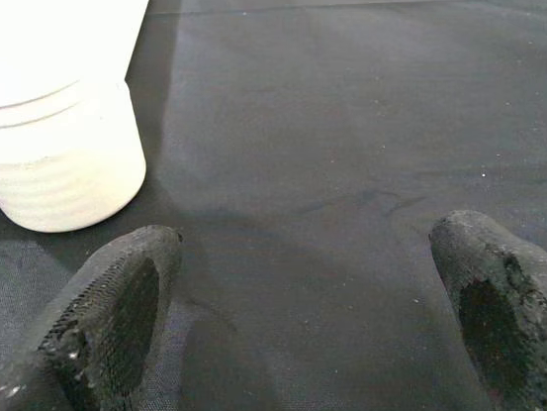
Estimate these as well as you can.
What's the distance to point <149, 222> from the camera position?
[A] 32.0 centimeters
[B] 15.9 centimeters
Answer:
[B] 15.9 centimeters
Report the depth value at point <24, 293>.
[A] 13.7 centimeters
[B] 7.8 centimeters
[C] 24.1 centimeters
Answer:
[A] 13.7 centimeters
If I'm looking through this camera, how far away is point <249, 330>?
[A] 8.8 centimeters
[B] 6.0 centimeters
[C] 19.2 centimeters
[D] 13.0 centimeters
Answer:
[D] 13.0 centimeters
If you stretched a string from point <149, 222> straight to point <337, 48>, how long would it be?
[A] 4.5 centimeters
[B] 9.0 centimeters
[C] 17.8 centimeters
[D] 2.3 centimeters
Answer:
[C] 17.8 centimeters
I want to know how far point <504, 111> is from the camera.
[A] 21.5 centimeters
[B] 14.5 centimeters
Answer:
[A] 21.5 centimeters
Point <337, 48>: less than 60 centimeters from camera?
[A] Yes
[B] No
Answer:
[A] Yes
